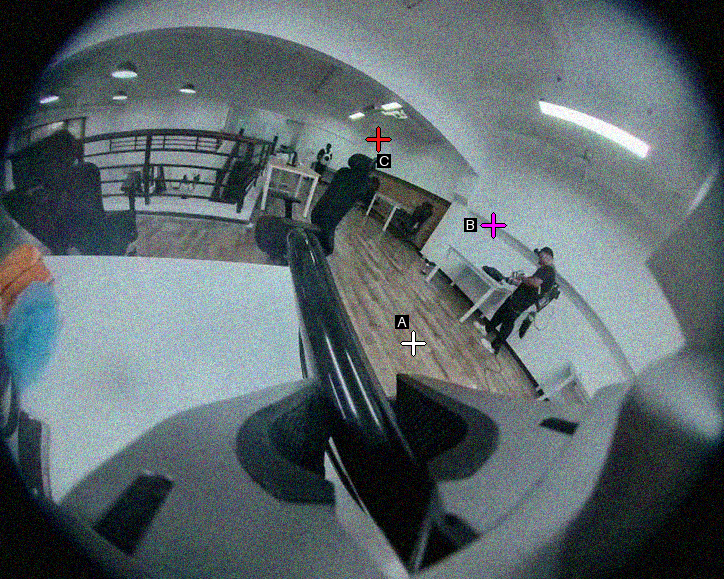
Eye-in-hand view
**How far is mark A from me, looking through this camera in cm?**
160 centimetres

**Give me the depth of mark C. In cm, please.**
536 centimetres

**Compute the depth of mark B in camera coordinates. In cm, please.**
279 centimetres

